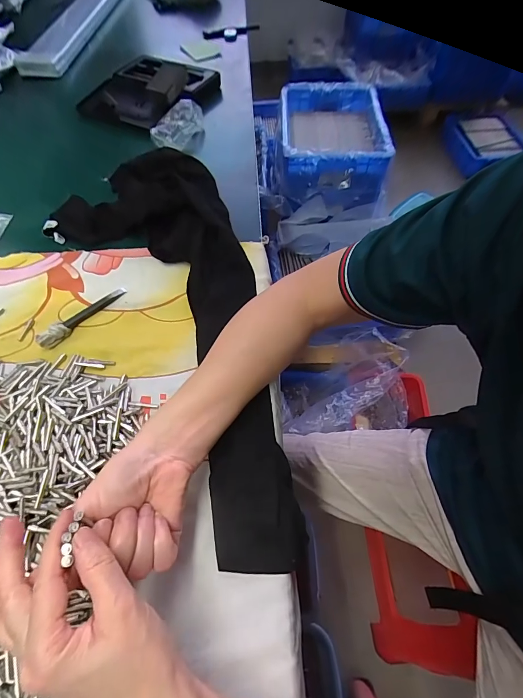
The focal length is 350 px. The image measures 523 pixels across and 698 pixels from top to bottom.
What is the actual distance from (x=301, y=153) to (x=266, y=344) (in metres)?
0.804

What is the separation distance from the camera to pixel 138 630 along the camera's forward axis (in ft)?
0.615

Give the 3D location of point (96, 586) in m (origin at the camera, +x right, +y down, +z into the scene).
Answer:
(-0.092, 0.133, 0.195)

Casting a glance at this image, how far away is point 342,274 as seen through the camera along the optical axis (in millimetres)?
303

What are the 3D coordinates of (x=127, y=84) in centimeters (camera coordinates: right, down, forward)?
(-25.3, -49.7, 65.7)

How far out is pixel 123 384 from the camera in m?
0.351

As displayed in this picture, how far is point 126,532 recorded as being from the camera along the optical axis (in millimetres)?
224

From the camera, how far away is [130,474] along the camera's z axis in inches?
9.48

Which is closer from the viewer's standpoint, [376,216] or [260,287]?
[260,287]

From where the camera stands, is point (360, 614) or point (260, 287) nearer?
point (260, 287)

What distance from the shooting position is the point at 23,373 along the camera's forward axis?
1.187 ft

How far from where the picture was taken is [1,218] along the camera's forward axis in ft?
1.635

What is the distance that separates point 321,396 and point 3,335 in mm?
766

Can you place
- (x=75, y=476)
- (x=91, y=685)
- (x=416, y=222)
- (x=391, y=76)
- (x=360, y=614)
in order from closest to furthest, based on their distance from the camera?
(x=91, y=685) → (x=416, y=222) → (x=75, y=476) → (x=360, y=614) → (x=391, y=76)

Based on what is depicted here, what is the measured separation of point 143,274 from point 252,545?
1.060 feet

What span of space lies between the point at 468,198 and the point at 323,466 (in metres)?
0.447

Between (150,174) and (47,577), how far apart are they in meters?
0.465

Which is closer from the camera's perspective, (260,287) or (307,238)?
(260,287)

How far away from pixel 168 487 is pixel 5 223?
477mm

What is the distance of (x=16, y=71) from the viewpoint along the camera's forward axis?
73.1 centimetres

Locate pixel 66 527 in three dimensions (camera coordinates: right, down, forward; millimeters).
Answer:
(-118, 108, 211)

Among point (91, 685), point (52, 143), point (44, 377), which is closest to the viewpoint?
point (91, 685)

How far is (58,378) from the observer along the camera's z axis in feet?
1.170
